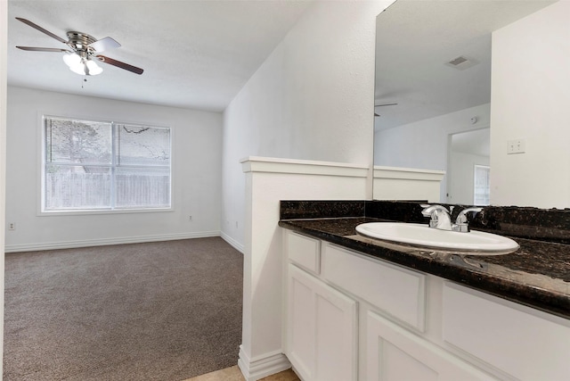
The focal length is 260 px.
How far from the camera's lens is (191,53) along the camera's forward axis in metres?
2.93

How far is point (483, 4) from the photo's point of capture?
3.35 feet

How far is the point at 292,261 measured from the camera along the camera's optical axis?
4.31 feet

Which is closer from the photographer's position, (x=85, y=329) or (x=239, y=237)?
(x=85, y=329)

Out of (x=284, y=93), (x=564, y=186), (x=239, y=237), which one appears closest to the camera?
(x=564, y=186)

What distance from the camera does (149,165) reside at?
4.80 meters

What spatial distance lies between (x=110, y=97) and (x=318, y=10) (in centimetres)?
397

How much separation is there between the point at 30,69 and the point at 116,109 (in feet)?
4.04

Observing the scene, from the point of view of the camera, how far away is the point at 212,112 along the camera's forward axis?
521cm

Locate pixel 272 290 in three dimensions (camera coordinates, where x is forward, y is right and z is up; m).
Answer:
(1.41, -0.07, -0.54)

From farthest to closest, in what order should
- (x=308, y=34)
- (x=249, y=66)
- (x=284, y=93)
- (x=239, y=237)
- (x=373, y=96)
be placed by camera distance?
(x=239, y=237), (x=249, y=66), (x=284, y=93), (x=308, y=34), (x=373, y=96)

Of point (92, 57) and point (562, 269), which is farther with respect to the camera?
point (92, 57)

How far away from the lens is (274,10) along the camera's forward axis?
2.20m

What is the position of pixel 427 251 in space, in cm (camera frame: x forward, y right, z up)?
(71, 38, -16)

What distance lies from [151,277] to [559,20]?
342cm

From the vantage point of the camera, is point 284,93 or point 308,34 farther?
point 284,93

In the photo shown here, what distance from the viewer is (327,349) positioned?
41.1 inches

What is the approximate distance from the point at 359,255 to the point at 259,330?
825 mm

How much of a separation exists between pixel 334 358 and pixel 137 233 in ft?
15.1

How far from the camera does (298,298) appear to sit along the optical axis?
4.10 ft

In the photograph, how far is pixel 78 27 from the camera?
241 cm

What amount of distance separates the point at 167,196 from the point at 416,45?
471 cm

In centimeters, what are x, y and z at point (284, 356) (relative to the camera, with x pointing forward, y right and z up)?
(144, 0, -92)
